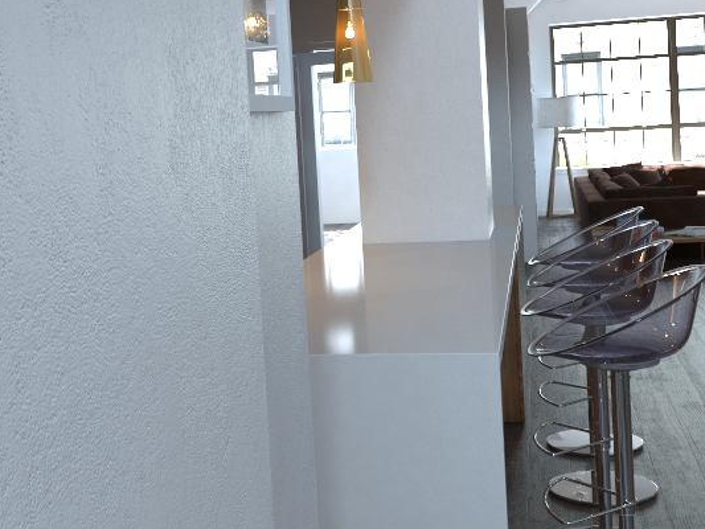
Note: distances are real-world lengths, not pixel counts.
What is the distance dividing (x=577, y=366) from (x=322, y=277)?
2.67 m

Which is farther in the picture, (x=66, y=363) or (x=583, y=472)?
(x=583, y=472)

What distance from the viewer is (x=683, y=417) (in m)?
5.66

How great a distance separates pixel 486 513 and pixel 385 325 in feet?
2.10

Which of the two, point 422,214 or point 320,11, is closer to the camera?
point 422,214

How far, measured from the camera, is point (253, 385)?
1.01m

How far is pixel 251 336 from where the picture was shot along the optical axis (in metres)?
1.01

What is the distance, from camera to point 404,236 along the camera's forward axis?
5661mm

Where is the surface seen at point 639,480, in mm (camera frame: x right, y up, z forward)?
(1090, -823, 4708)

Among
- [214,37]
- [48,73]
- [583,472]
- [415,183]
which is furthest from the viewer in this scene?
[415,183]

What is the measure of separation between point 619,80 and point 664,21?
3.11 feet

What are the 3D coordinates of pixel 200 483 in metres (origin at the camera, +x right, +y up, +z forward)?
(-0.11, -0.16, 0.84)

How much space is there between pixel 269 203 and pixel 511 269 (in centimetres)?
310

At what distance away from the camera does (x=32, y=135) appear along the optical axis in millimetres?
570

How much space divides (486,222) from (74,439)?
199 inches

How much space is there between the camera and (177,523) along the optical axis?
0.79 m

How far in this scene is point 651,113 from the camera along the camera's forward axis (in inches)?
634

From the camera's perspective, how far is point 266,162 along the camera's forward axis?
1.52 metres

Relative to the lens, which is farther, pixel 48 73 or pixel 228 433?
pixel 228 433

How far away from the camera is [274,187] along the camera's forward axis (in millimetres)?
1564

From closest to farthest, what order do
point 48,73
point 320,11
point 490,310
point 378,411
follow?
point 48,73
point 378,411
point 490,310
point 320,11

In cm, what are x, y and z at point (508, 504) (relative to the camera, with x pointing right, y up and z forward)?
(57, -89, 452)

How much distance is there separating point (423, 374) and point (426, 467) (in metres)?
0.24
